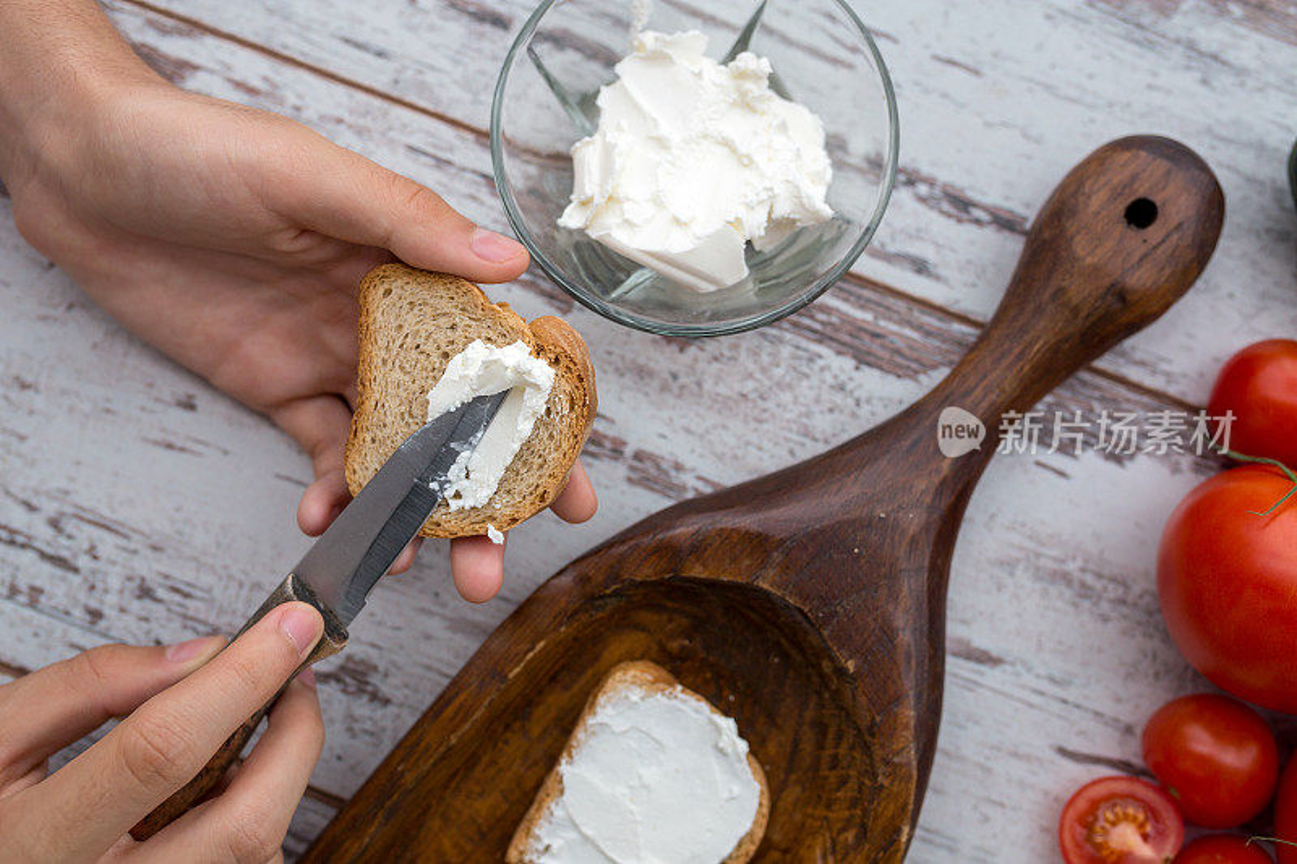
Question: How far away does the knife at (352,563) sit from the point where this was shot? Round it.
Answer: About 40 cm

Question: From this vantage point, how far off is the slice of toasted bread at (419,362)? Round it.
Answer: About 42 cm

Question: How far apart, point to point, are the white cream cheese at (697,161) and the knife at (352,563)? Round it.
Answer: About 17 cm

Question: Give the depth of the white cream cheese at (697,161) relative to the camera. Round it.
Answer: About 44 cm

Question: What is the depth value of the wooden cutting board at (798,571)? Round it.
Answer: About 45 cm

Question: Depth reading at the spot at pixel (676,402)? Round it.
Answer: About 49 cm

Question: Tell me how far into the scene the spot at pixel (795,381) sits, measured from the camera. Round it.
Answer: About 49 cm

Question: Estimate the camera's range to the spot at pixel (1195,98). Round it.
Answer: About 50 cm

